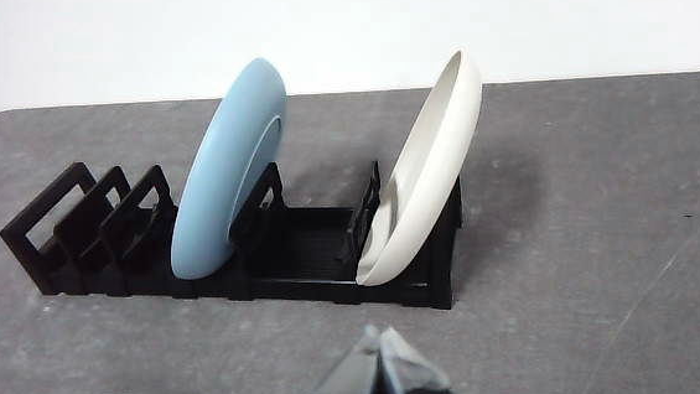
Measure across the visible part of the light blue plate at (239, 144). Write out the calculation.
Physical size ≈ 18.3 cm
Edge pixels: (180, 278), (274, 69)
Size in the image = sqrt((274 - 180)^2 + (278 - 69)^2) = 229 px
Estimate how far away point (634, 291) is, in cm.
44.3
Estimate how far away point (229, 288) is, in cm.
49.8
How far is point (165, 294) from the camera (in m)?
0.52
